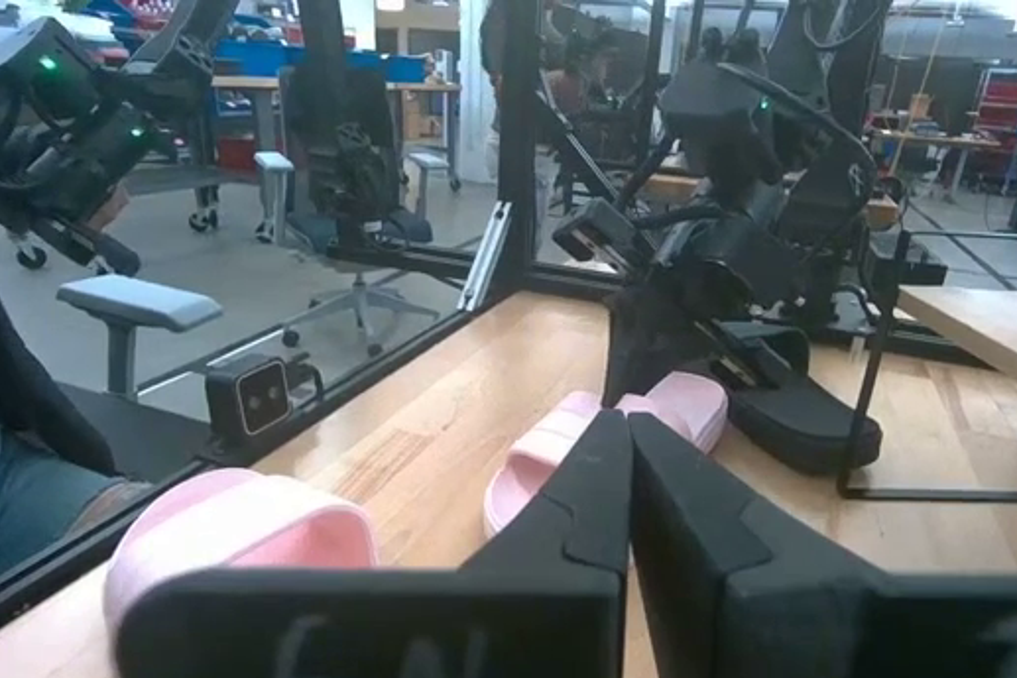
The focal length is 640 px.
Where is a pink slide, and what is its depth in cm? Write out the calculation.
Location: (244, 519)
Edge pixels: (108, 564), (351, 505)
Size in the image = sqrt((351 - 108)^2 + (564 - 505)^2) = 250 px
Physical size: about 10.4 cm
Depth = focal length * physical size / size in the image = 640 * 10.4 / 250 = 26.6 cm
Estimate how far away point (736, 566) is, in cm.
6.0
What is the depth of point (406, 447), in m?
0.446
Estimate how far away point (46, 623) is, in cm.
28.7
